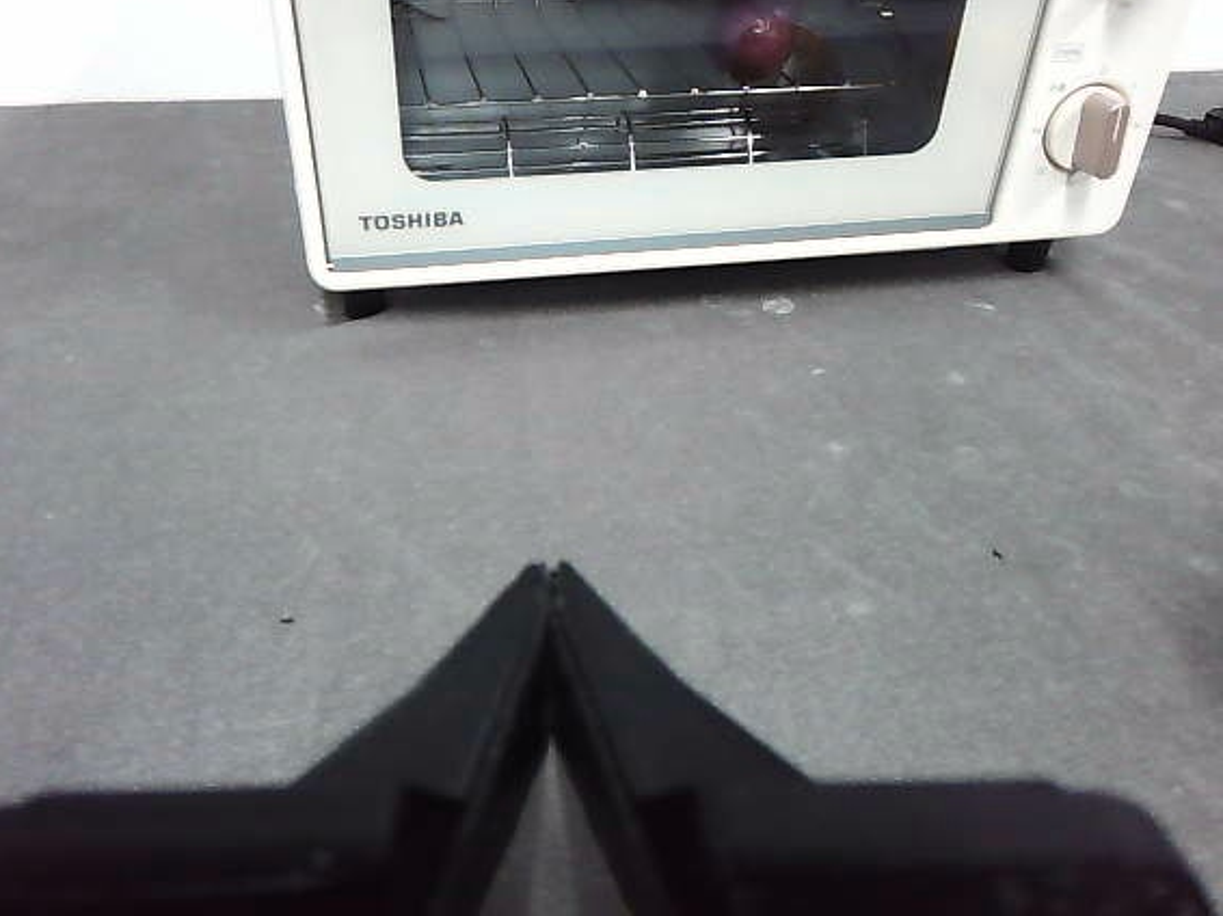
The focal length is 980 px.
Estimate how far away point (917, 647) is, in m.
0.279
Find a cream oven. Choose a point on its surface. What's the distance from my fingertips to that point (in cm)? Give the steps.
Where the fingertips would meet: pixel (556, 633), depth: about 12.3 cm
Cream oven: pixel (696, 3), depth: about 36.8 cm
Ahead = object depth - fingertip depth = 36.8 - 12.3 = 24.5 cm
Right of the fingertips: about 5.4 cm
Down from the fingertips: about -17.8 cm
Total distance = sqrt(ahead^2 + right^2 + down^2) = sqrt(24.5^2 + 5.4^2 + (-17.8)^2) = 30.8 cm
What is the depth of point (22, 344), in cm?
41.7
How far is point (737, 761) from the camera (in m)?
0.081
